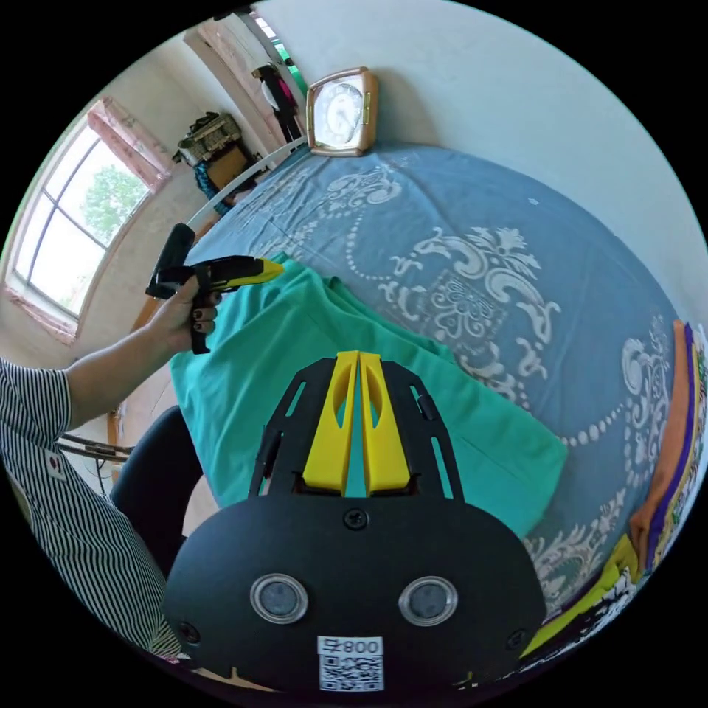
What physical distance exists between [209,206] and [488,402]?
1432mm

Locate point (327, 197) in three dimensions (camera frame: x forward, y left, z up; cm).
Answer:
(57.4, 9.8, 55.5)

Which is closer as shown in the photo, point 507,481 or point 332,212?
point 507,481

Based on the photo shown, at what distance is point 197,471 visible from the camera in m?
0.45

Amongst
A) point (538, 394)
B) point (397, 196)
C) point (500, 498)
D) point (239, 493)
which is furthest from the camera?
point (397, 196)

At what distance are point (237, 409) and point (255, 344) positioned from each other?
0.14 metres

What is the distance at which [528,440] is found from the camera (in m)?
0.21

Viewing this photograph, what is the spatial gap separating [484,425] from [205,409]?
0.52m

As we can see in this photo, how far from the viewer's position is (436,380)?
272 millimetres

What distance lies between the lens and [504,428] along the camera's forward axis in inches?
8.89

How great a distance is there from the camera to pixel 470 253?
13.76 inches

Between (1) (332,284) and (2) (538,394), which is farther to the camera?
(1) (332,284)

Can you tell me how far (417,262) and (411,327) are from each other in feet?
0.49

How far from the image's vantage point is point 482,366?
0.29 meters

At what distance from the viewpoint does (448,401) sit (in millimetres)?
262

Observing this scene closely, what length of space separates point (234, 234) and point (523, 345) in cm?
104.7

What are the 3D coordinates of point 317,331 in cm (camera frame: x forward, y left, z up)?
(37.8, 7.3, 5.4)

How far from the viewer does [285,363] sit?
374 mm

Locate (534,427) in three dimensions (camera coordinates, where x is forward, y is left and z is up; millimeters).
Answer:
(211, -243, -91)

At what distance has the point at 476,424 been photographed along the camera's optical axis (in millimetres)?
244

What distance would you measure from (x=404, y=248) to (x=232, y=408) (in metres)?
0.48

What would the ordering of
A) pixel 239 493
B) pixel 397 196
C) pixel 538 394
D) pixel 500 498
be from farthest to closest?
pixel 397 196
pixel 239 493
pixel 538 394
pixel 500 498

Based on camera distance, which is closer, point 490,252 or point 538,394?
point 538,394
